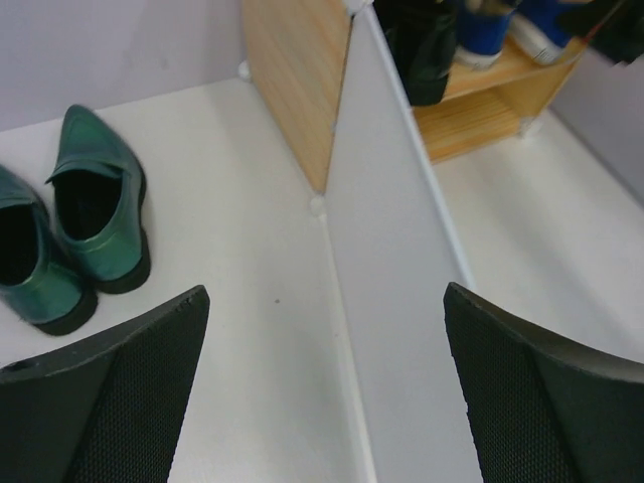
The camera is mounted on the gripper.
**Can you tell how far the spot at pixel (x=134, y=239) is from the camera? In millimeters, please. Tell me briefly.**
Close to 472 millimeters.

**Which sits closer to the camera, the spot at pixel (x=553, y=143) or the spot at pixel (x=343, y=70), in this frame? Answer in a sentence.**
The closer one is the spot at pixel (x=343, y=70).

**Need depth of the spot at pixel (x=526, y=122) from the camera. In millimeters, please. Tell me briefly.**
Maybe 680 millimeters.

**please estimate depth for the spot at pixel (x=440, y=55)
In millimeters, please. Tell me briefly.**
441 millimeters, roughly.

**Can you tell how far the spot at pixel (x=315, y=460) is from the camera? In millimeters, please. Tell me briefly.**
Looks like 428 millimeters.

